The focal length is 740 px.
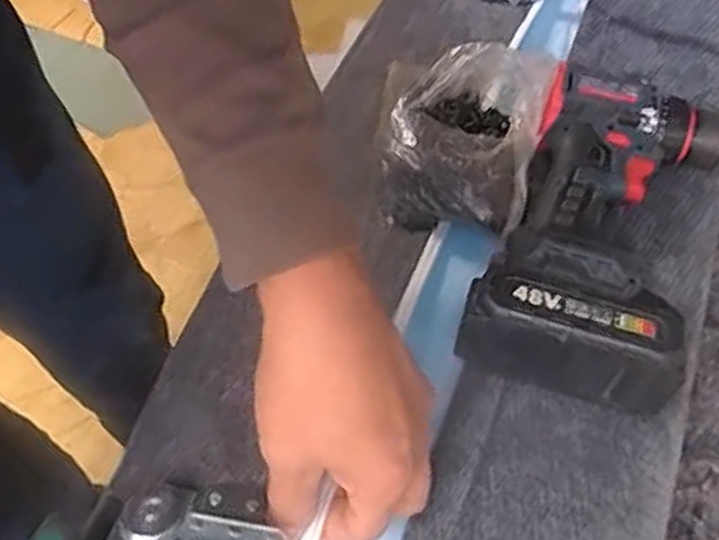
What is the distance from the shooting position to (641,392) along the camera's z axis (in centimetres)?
40.8

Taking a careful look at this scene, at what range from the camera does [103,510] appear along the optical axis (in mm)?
444

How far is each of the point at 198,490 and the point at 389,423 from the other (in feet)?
0.465

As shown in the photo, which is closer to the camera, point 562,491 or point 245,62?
point 245,62

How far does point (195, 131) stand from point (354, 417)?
0.486 ft

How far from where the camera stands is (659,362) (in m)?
0.382

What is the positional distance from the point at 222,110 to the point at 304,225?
0.211 feet

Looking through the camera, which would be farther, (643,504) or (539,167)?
(539,167)

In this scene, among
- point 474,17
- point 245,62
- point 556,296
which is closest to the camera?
point 245,62

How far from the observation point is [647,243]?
19.31 inches

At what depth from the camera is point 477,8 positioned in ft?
2.028

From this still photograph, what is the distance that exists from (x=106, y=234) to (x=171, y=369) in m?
0.293

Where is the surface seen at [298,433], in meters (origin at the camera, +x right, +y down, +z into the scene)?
(-0.027, 0.071, 0.342)

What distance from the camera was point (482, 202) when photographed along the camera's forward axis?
472 mm

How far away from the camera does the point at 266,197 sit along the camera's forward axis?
0.336 metres

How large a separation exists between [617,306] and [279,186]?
19.1cm

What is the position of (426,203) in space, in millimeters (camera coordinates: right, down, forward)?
(45, -47, 494)

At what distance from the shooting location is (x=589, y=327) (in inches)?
15.36

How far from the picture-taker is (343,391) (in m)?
0.338

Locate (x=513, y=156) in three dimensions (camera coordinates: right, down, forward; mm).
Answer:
(104, -78, 489)

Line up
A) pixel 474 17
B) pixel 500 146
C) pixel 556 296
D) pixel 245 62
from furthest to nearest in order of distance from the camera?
pixel 474 17 → pixel 500 146 → pixel 556 296 → pixel 245 62

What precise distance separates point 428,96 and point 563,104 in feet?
0.303

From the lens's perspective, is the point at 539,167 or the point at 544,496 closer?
the point at 544,496
